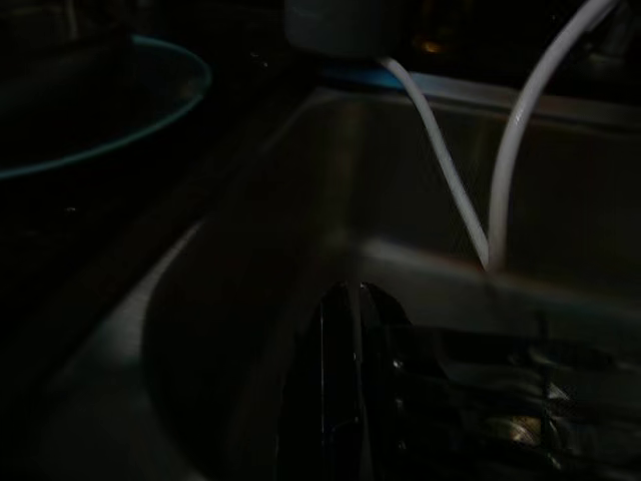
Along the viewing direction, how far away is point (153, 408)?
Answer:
Around 14.3cm
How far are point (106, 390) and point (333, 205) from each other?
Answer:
Around 30.4cm
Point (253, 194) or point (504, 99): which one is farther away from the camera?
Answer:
Point (504, 99)
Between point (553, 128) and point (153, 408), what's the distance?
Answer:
Around 38.4cm
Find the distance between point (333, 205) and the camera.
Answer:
Around 42.2cm
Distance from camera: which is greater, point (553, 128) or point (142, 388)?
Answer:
Point (553, 128)
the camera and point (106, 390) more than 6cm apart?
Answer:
Yes
